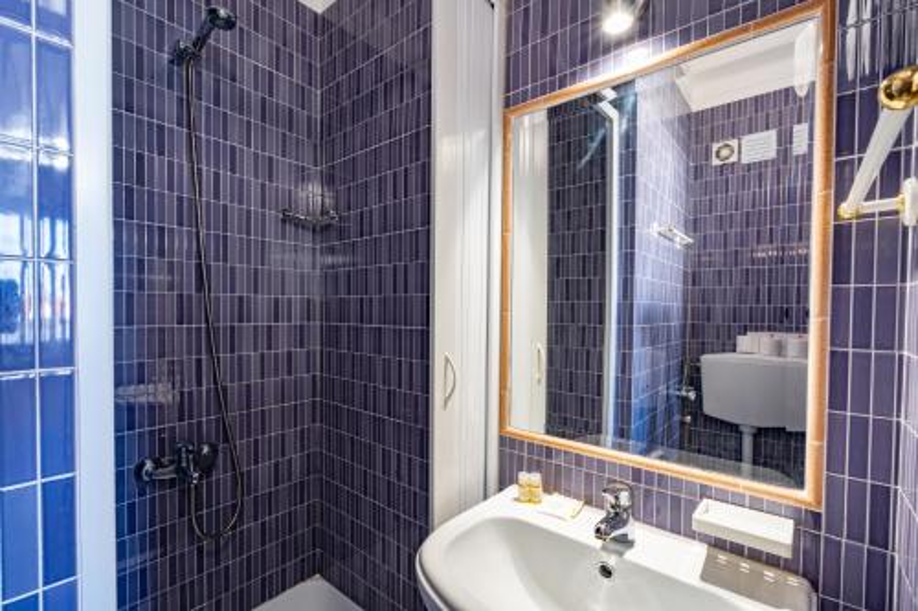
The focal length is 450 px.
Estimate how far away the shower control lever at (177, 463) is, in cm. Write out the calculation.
Edge pixels: (135, 465), (216, 462)
Physical size: about 25.0 cm
Apparent size = sqrt((216 - 135)^2 + (465 - 462)^2) = 81 px
Distance = focal length * physical size / apparent size = 450 * 25.0 / 81 = 138.9 cm
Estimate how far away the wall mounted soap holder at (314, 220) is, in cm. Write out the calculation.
Edge pixels: (280, 218), (341, 221)
Physical size: about 22.9 cm
Apparent size = sqrt((341 - 280)^2 + (221 - 218)^2) = 61 px
Distance = focal length * physical size / apparent size = 450 * 22.9 / 61 = 168.9 cm
